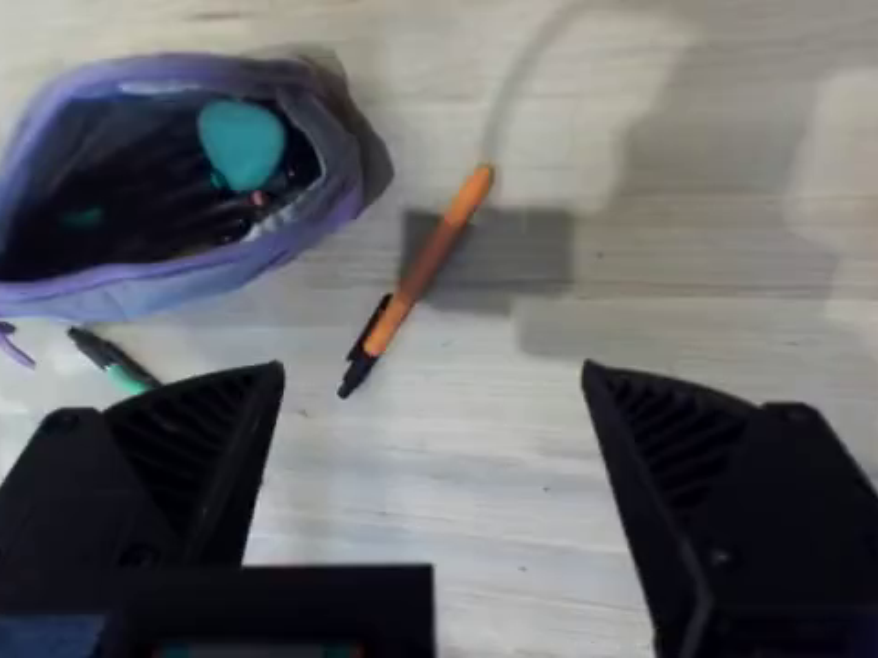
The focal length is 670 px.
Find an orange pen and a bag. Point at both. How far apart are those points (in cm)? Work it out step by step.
Orange pen: at (397, 304), depth ≈ 33.4 cm
Bag: at (112, 236), depth ≈ 32.9 cm
Difference across the image ≈ 14.4 cm
Depth difference = 33.4 - 32.9 = 0.5 cm
Total distance = √(difference across the image² + depth difference²) = √(14.4² + 0.5²) = 14.4 cm
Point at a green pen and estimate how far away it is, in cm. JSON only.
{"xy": [116, 364], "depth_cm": 39.4}
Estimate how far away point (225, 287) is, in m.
0.29
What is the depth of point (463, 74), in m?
0.30
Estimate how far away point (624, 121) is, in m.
0.29
